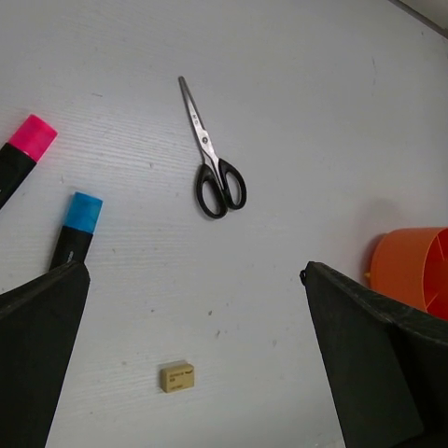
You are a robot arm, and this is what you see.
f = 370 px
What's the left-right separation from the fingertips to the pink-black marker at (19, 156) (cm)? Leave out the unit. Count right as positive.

-14.7

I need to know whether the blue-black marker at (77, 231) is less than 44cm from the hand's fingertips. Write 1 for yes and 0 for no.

1

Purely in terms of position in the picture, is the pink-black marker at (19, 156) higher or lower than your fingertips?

higher

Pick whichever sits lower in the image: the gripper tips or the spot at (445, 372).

the spot at (445, 372)

